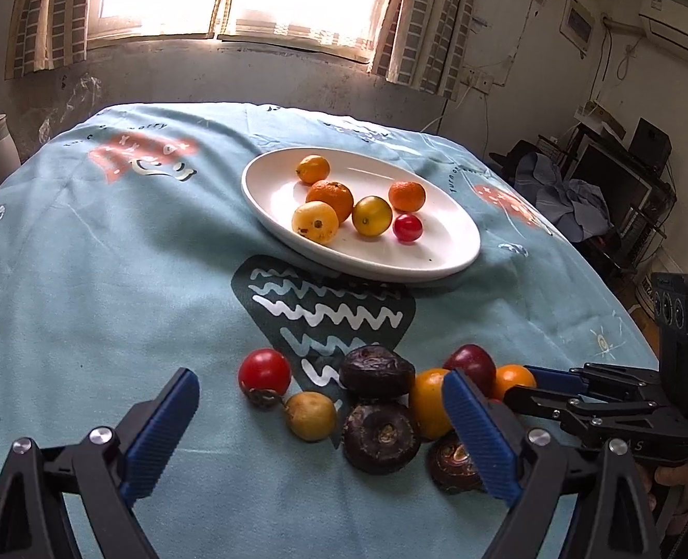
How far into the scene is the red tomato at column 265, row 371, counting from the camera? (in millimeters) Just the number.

157

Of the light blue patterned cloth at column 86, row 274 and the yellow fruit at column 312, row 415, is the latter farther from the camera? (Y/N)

N

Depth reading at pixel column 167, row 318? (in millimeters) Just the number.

179

